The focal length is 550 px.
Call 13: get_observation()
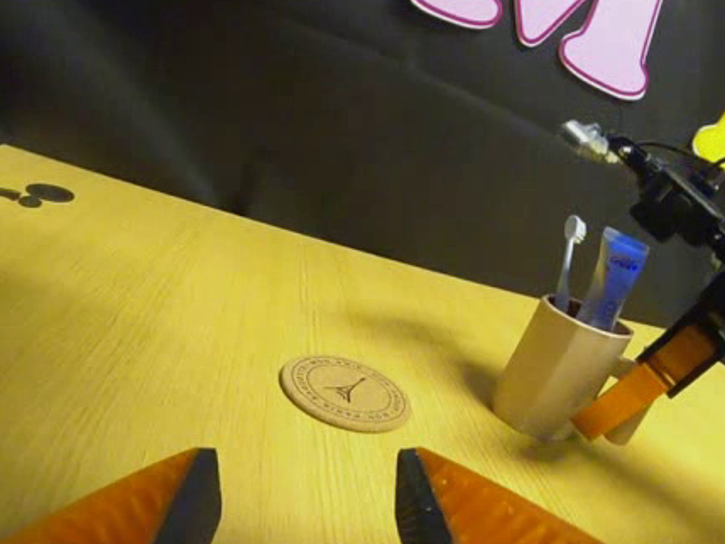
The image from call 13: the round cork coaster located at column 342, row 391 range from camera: 14 inches
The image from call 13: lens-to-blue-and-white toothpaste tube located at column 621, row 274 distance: 14 inches
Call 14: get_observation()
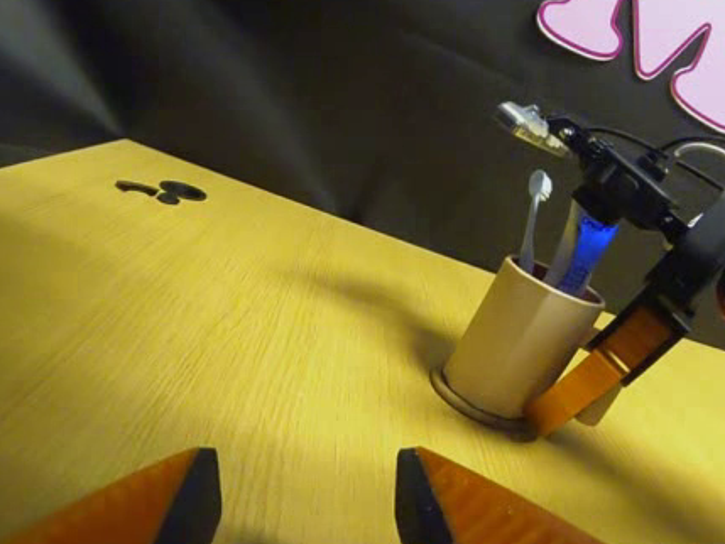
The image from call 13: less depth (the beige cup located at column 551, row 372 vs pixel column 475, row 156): The beige cup located at column 551, row 372
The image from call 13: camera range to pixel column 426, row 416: 14 inches
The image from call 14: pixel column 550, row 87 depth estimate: 24 inches
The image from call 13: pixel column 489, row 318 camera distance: 25 inches
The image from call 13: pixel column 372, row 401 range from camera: 14 inches
